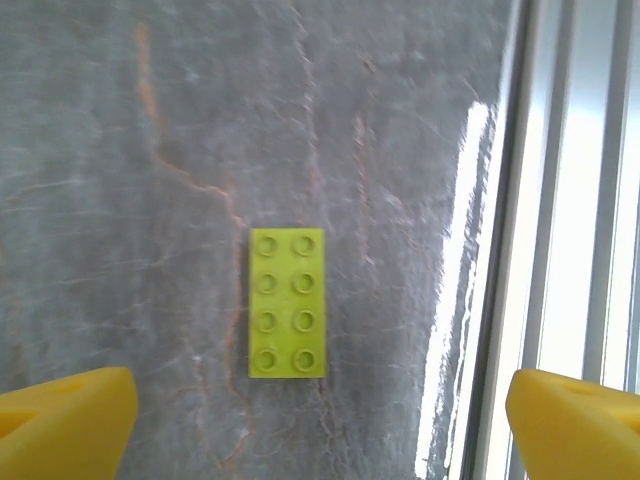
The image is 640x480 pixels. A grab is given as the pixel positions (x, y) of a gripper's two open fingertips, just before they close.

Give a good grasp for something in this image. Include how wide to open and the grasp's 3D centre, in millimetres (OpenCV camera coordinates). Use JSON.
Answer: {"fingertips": [[233, 300], [348, 300]], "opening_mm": 53, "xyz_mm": [-11, 28, 182]}

